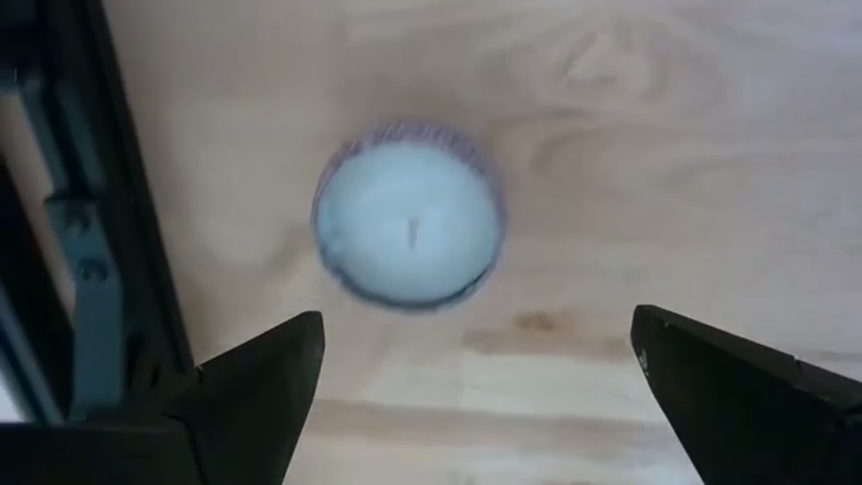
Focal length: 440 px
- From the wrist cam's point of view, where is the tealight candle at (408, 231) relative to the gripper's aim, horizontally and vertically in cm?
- left: 1.8 centimetres and up: 1.4 centimetres
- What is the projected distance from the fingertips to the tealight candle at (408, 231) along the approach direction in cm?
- 3.1 centimetres
